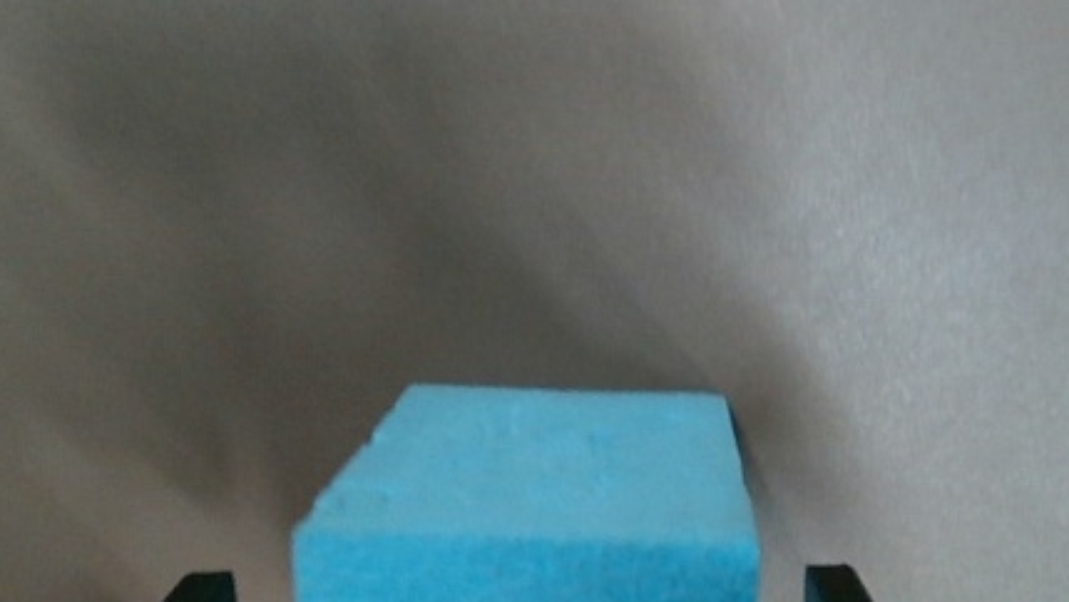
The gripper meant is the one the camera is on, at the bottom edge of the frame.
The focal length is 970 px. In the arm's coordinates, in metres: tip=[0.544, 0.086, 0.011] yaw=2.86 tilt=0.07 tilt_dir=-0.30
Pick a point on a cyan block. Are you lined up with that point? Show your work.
Cyan block: pixel (528, 563)
Spot straight below the gripper: (524, 580)
Offset right in the picture ≈ 0.007 m
Offset up in the picture ≈ 0.026 m
Picture right, in the arm's axes = (cos(yaw), sin(yaw)) = (cos(2.86), sin(2.86)) = (-0.961, 0.278)
Picture up, in the arm's axes = (-sin(yaw), cos(yaw)) = (-0.278, -0.961)
Move = offset right × picture right + offset up × picture up = 0.007 × (-0.961, 0.278) + 0.026 × (-0.278, -0.961) = (-0.014, -0.023) m
Target = tip + move = (0.544, 0.086) + (-0.014, -0.023) = (0.530, 0.063) m
Length of the move = √((-0.014)² + (-0.023)²) = 0.027 m
Lined up (within 0.02 m)? 0.027 ≥ 0.02, so no
